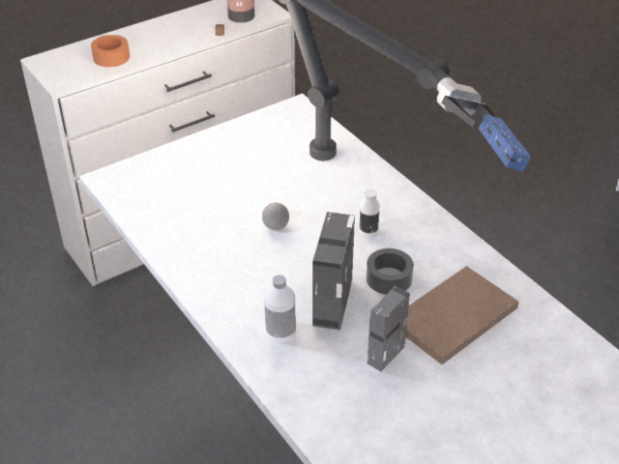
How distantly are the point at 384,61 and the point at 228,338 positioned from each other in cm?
251.4

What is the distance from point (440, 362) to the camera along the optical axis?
6.625ft

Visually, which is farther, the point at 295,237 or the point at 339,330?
the point at 295,237

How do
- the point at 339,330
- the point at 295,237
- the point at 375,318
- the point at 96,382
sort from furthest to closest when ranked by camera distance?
the point at 96,382, the point at 295,237, the point at 339,330, the point at 375,318

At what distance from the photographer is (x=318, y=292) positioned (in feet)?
6.666

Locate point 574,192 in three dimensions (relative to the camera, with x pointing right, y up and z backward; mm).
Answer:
(1016, 150, -3584)

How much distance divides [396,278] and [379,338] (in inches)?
9.62

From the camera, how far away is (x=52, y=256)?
130.41 inches

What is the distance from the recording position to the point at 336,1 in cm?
475.3

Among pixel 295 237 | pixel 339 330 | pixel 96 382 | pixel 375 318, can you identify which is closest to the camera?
pixel 375 318

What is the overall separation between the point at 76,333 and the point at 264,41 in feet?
3.706

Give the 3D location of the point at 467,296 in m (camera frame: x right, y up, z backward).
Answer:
(0.363, -0.148, -2.145)

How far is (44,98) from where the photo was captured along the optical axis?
9.115 feet

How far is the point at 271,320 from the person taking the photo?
6.664ft

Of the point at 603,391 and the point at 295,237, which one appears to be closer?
the point at 603,391

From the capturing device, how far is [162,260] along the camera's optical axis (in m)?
2.272

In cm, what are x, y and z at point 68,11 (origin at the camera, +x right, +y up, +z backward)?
(-120.9, 110.8, -467.6)

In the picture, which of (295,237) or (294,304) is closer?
(294,304)

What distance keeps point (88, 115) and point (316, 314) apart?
1116mm

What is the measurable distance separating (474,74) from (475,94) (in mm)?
2030

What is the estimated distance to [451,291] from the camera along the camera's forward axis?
2157mm

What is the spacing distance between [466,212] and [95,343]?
1.438 m

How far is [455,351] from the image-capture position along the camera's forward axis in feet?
6.663
